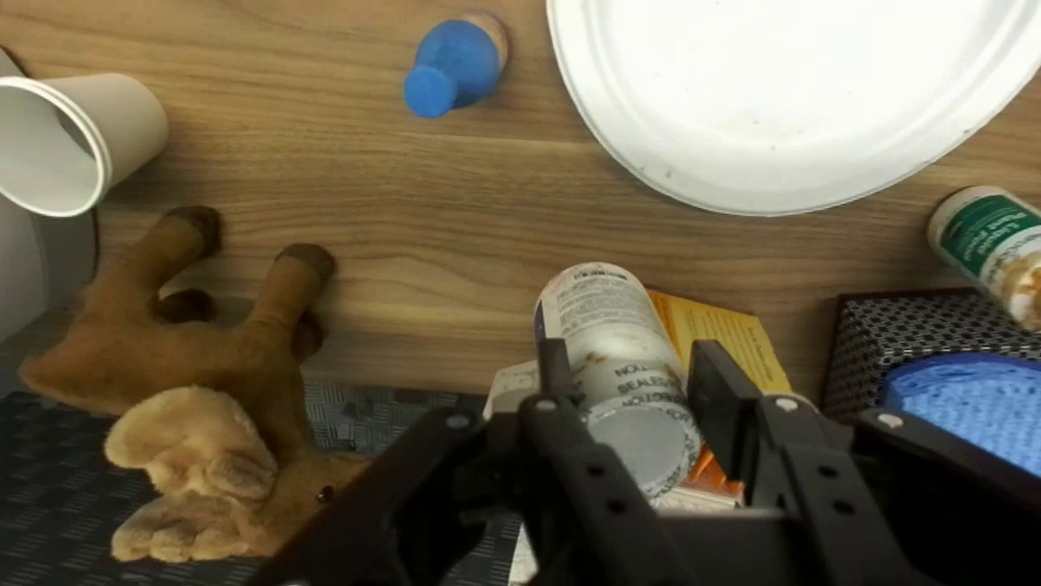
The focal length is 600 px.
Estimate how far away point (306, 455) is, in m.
0.248
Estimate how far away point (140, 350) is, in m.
0.263
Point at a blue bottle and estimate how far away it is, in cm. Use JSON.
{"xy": [464, 47], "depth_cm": 21.7}
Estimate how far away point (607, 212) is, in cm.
32.7
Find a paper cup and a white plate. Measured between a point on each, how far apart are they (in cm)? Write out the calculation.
Paper cup: at (84, 124), depth ≈ 25.9 cm
White plate: at (771, 104), depth ≈ 29.1 cm
Difference in the image plane ≈ 31.2 cm
Depth difference = 29.1 - 25.9 = 3.2 cm
Total distance = sqrt(difference in the image plane^2 + depth difference^2) = sqrt(31.2^2 + 3.2^2) = 31.4 cm
